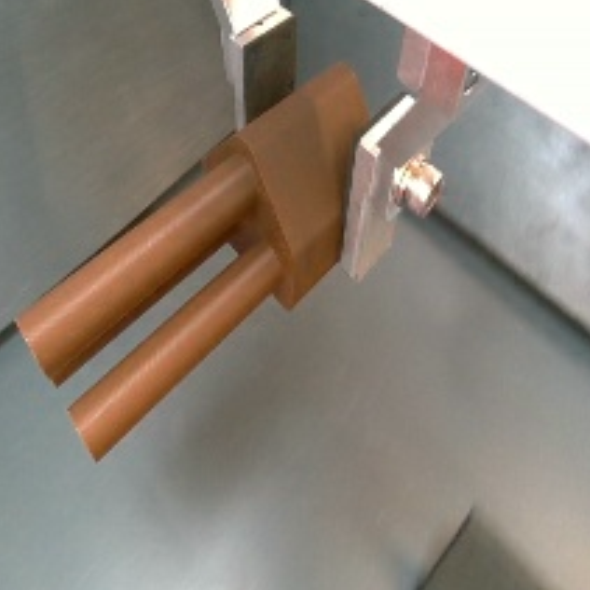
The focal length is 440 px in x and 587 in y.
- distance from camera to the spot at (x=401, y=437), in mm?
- about 216 millimeters
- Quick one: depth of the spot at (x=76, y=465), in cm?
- about 19.9 centimeters
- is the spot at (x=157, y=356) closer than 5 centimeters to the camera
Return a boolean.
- false
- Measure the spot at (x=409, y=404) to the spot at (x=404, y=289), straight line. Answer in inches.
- about 2.1 inches
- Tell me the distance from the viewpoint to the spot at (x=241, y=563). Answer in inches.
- about 7.4 inches
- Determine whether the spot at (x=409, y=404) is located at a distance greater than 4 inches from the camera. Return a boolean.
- true
